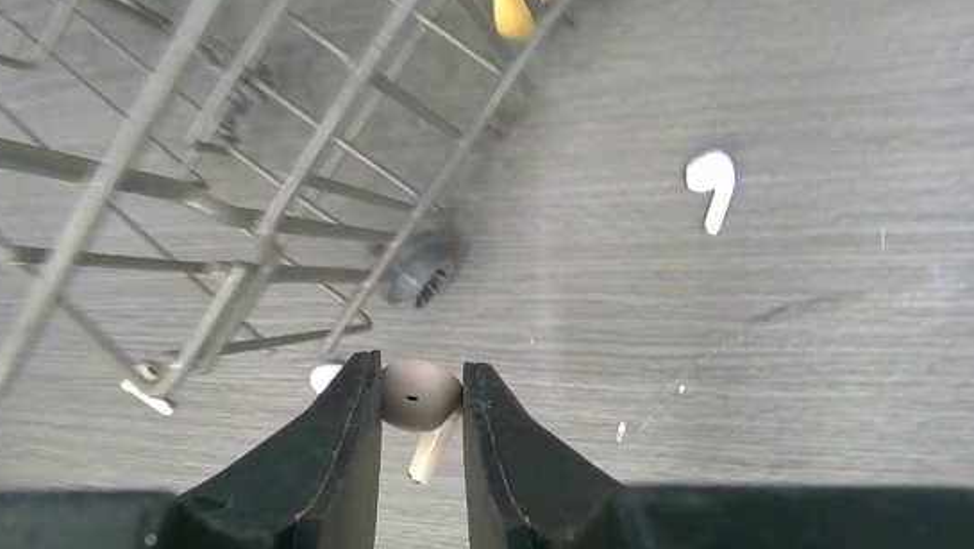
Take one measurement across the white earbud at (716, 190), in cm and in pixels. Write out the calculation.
Actual size: about 2.6 cm
Endpoints: (701, 154), (726, 214)
Size in pixels = sqrt((726 - 701)^2 + (214 - 154)^2) = 65 px
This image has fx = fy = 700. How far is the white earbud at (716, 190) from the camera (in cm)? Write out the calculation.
Distance = focal length * actual size / size in pixels = 700 * 2.6 / 65 = 28.0 cm
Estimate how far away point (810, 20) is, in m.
0.268
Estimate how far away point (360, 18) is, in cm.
32.7
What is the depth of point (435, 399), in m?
0.144
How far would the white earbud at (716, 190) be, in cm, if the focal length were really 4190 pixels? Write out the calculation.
Distance = focal length * actual size / size in pixels = 4190 * 2.6 / 65 = 167.6 cm
